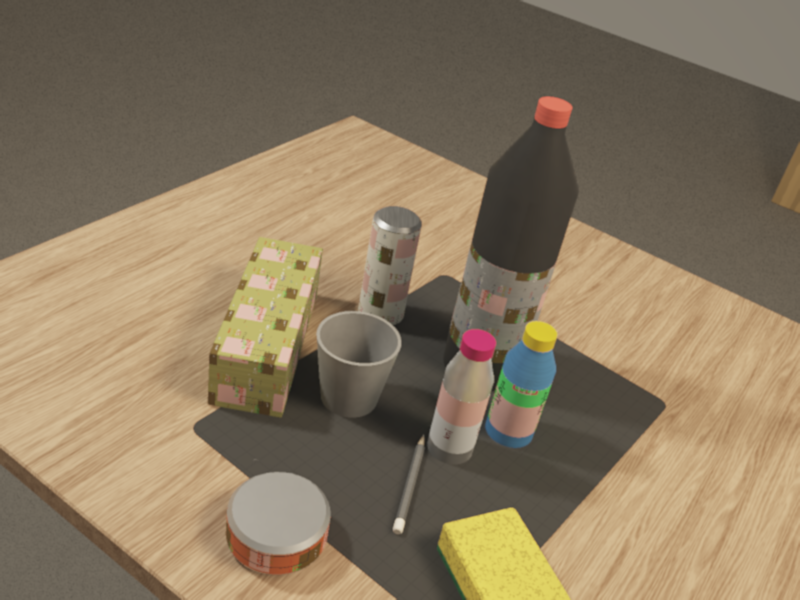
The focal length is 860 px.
The pencil at column 409, row 488 sits 30.8 inches from the camera.
The range from the camera to the spot at column 521, row 462 is 33.1 inches.
Measured in 3D, the distance from the cup at column 356, row 345 to the spot at column 182, row 147 is 97.8 inches.
The bottle at column 523, row 387 has a depth from the camera of 31.9 inches.
The distance from the camera to the cup at column 356, row 345 comes out to 34.5 inches.
distance from the bottle at column 523, row 387 to the spot at column 25, row 327 is roughly 20.2 inches
Of the spot at column 182, row 147 and the spot at column 470, row 183, nearest the camera position is the spot at column 470, row 183.
Along the camera's viewing axis, the spot at column 25, row 327 is 34.8 inches out.
